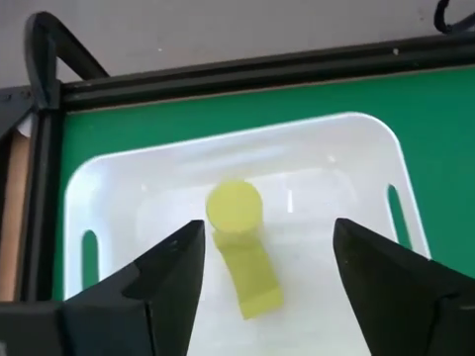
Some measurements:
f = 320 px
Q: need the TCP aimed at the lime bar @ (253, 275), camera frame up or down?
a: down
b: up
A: a
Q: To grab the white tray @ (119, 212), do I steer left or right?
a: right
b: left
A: b
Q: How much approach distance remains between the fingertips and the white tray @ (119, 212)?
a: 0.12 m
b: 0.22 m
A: a
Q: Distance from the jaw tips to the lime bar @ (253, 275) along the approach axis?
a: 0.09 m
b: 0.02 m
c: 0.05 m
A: a
